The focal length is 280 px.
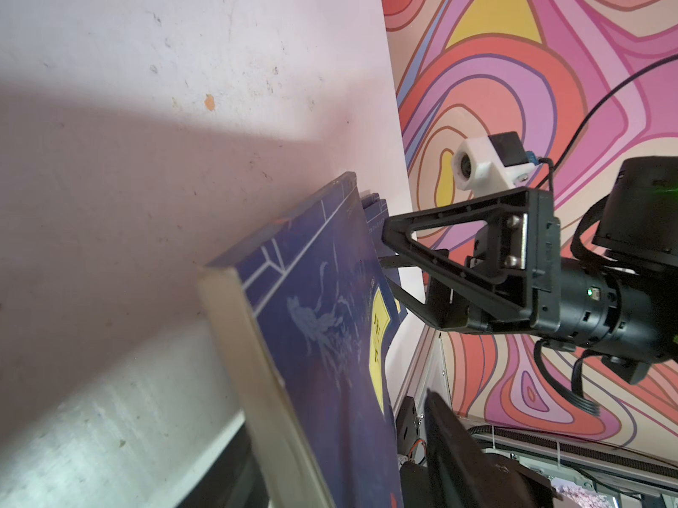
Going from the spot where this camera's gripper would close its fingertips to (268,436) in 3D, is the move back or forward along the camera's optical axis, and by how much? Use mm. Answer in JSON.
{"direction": "back", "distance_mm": 35}

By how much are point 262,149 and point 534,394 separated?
2.037 feet

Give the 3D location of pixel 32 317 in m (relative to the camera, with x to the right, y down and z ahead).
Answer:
(-0.096, 0.018, 0.093)

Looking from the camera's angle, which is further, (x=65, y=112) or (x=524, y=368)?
(x=524, y=368)

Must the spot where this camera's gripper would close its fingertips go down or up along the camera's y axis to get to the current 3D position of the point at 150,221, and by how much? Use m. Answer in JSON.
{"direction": "up", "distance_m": 0.062}

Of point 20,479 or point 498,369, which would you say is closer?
point 20,479

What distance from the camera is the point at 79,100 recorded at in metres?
0.10

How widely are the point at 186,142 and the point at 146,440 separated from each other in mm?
121

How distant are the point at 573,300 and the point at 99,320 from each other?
0.25m

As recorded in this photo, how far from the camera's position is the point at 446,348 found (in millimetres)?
582

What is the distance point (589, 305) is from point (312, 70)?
0.25 meters

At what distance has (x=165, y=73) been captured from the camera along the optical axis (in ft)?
0.42

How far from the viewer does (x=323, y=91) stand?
0.24m

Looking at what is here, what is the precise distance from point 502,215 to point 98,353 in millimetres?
193

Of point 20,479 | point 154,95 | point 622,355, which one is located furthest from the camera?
point 622,355

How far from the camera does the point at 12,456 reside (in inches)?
3.51

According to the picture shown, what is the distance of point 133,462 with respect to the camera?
0.378 feet

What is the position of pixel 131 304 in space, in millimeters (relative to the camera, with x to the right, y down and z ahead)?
(-82, 18, 115)

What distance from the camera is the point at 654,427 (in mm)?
444

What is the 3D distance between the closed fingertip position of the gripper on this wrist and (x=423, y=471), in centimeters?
26.7

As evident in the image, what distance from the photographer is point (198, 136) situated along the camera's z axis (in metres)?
0.14

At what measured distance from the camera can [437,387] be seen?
50.9 cm

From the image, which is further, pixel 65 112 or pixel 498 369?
pixel 498 369

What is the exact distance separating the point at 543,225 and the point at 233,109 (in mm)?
178

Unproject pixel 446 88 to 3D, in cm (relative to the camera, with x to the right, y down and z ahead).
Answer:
(16.0, -23.2, 41.4)

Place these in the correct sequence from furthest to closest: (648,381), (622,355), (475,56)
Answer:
(648,381), (475,56), (622,355)

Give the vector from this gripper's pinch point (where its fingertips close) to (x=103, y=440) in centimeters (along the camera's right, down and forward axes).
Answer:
(-8.9, 1.5, 1.2)
